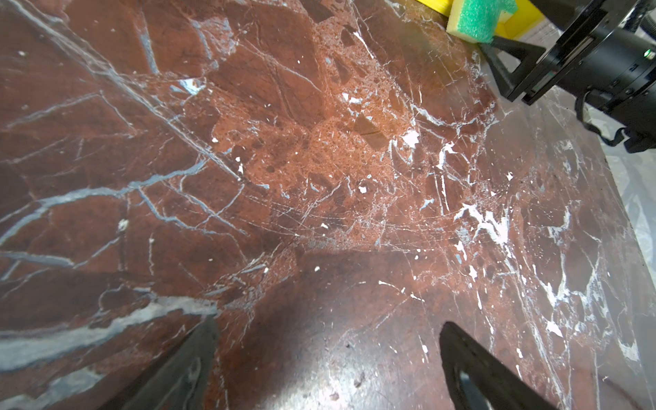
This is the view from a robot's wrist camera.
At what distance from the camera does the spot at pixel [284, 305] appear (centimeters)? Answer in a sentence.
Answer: The distance from the camera to the spot at pixel [284, 305] comes out to 12.8 cm.
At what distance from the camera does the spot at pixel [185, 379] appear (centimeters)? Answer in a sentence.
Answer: The distance from the camera to the spot at pixel [185, 379] comes out to 7.9 cm.
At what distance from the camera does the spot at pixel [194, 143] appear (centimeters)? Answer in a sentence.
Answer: The distance from the camera to the spot at pixel [194, 143] comes out to 12.6 cm.
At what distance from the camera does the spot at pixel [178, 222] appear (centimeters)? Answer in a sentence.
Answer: The distance from the camera to the spot at pixel [178, 222] comes out to 11.4 cm.
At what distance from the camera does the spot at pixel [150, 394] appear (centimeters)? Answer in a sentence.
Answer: The distance from the camera to the spot at pixel [150, 394] comes out to 6.2 cm.
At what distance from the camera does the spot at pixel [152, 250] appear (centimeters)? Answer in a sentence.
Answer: The distance from the camera to the spot at pixel [152, 250] comes out to 10.7 cm.
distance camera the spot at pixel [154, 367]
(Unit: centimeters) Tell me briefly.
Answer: The spot at pixel [154, 367] sits 7.0 cm from the camera.
